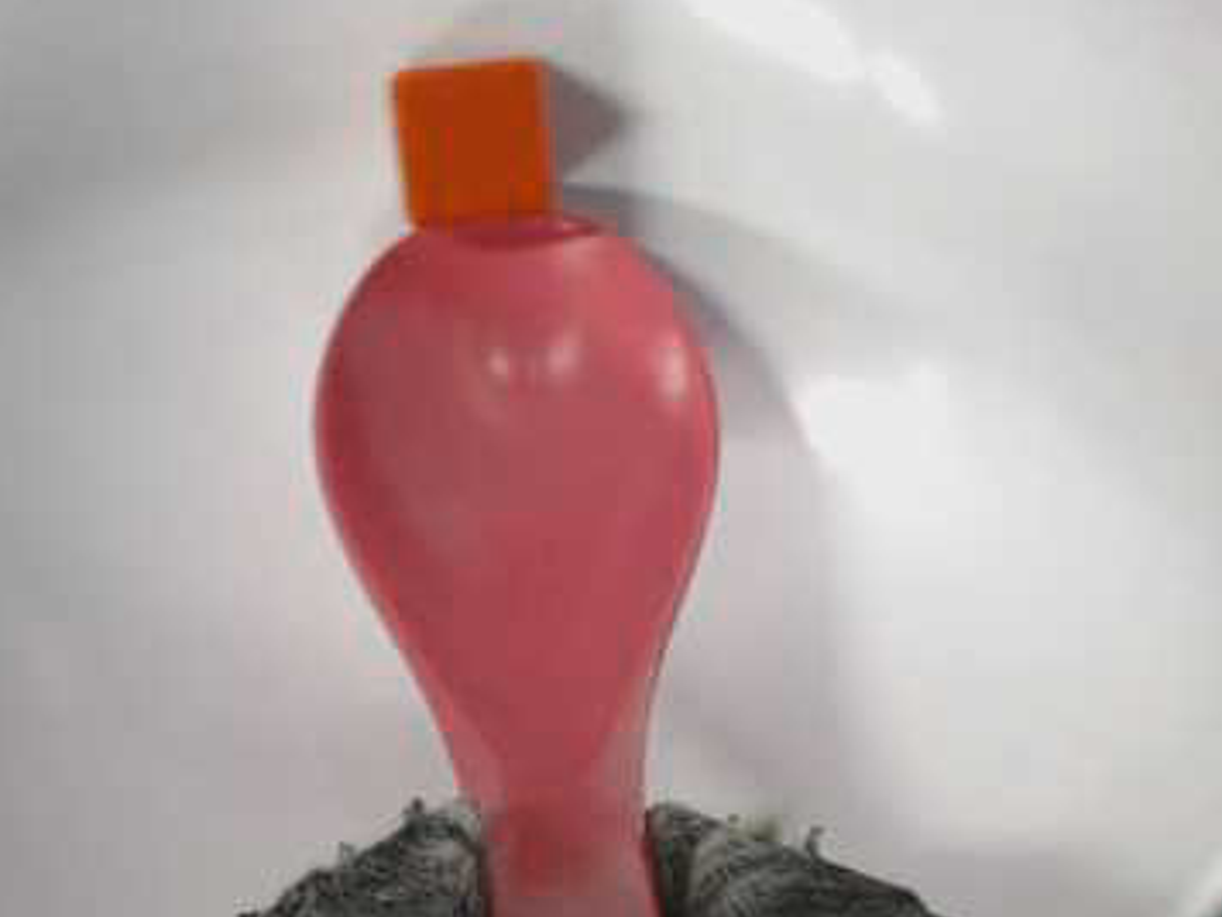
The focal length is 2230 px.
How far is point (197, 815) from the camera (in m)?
0.221
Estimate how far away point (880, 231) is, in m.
0.220
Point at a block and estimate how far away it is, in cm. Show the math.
Pixel: (471, 139)
Endpoints: (398, 148), (552, 138)
Apparent size = sqrt((552 - 398)^2 + (148 - 138)^2) = 154 px
True size ≈ 1.4 cm
Depth = focal length * true size / apparent size = 2230 * 1.4 / 154 = 20.3 cm
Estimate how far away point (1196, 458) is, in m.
0.192
